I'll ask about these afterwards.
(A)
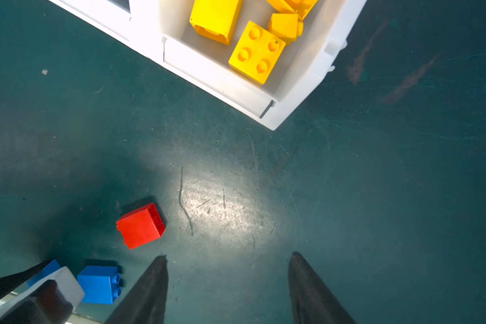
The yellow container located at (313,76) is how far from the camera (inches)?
5.1 inches
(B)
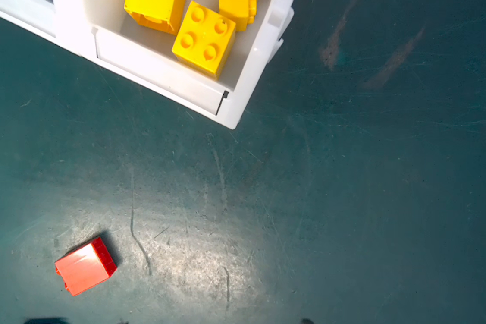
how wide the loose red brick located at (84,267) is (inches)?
1.7 inches
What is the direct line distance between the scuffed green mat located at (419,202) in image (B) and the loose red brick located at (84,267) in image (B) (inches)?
10.9 inches
